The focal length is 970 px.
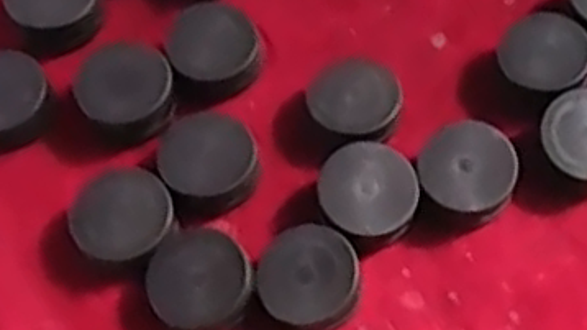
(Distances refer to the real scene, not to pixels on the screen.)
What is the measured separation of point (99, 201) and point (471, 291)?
12.7 cm

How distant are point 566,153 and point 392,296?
0.246 feet

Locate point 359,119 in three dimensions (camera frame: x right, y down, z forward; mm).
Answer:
(23, -16, 333)

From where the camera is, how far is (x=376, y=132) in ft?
1.09

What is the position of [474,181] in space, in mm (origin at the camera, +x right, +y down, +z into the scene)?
(60, 5, 319)

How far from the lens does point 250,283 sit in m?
0.31

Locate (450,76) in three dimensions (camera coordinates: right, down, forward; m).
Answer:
(0.058, -0.033, 0.359)

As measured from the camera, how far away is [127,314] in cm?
32.3

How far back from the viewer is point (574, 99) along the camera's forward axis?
32.8 cm

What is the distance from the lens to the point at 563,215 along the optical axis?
328 millimetres

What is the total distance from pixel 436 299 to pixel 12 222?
147mm

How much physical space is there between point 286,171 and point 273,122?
20mm

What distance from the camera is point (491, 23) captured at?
0.37 m

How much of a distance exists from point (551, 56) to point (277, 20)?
10.3cm

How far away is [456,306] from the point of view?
31.9 centimetres

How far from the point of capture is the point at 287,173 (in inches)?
13.46

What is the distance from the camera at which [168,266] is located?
31.4 centimetres

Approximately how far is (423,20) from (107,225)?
0.14 m
